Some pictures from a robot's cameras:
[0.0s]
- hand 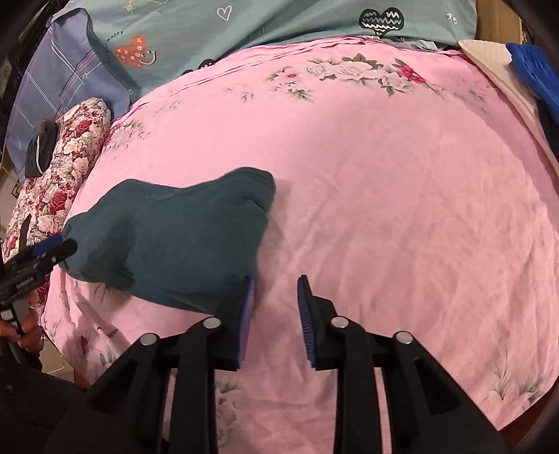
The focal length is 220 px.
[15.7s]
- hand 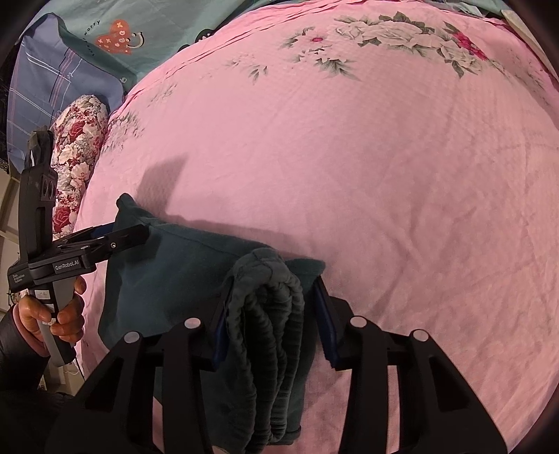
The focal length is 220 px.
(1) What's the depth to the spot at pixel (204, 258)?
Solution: About 14.5 centimetres
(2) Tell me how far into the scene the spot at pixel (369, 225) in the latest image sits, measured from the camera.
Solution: About 12.6 centimetres
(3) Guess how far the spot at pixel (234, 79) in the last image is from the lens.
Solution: About 24.7 centimetres
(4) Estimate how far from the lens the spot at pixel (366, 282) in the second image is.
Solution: About 11.5 centimetres
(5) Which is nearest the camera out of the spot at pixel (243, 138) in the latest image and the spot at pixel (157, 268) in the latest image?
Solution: The spot at pixel (157, 268) in the latest image
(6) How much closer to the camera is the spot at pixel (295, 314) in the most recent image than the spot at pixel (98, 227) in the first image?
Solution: 16.2 centimetres
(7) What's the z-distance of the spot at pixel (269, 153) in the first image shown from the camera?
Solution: About 25.0 centimetres
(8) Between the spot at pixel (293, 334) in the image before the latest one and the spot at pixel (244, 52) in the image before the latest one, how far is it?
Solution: About 62.0 centimetres
